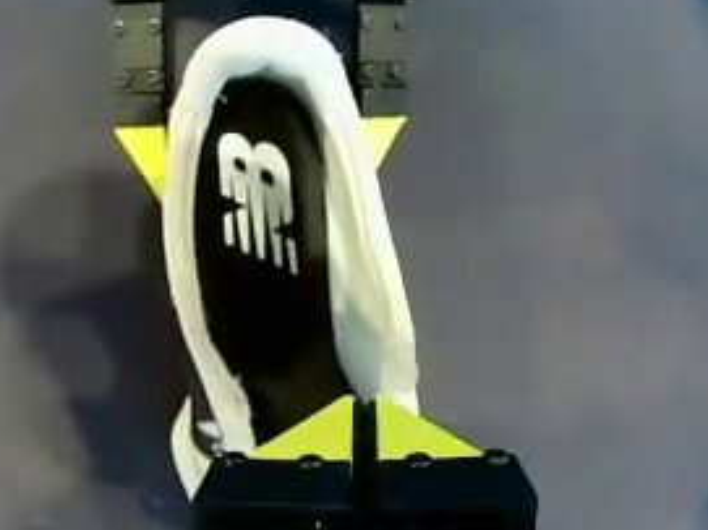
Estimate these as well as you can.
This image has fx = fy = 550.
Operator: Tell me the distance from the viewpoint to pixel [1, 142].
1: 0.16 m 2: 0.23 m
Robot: 2: 0.23 m
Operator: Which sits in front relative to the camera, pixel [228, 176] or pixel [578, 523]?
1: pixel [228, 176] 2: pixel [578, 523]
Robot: 1: pixel [228, 176]
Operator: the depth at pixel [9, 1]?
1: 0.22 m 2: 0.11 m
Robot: 1: 0.22 m
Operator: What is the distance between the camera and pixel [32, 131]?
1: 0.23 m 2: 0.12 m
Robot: 1: 0.23 m
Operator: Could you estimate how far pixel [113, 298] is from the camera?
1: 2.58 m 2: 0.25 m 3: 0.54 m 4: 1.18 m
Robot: 2: 0.25 m
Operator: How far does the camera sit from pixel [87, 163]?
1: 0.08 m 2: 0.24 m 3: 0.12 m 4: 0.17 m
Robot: 2: 0.24 m
